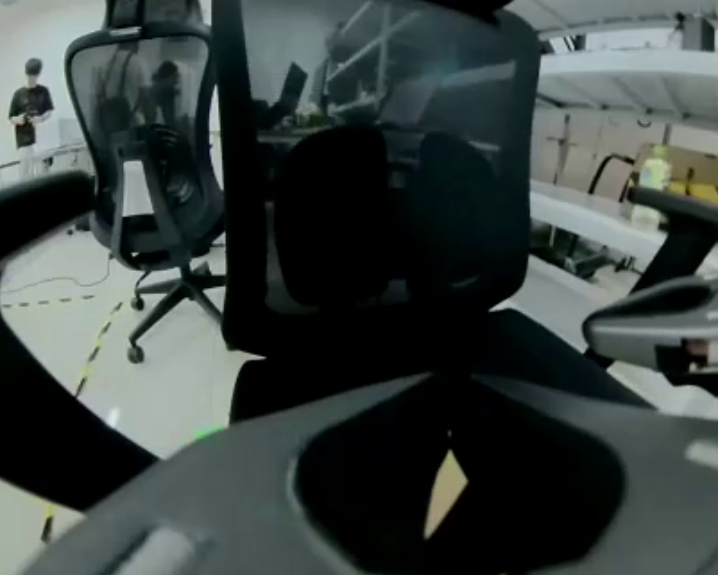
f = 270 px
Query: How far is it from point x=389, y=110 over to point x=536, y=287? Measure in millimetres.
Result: 975
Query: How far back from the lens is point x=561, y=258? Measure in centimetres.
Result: 109.7
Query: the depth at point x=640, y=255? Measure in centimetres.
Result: 34.9
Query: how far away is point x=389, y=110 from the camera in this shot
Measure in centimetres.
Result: 28.8
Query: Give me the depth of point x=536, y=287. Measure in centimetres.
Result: 94.2
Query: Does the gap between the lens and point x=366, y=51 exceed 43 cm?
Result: No.
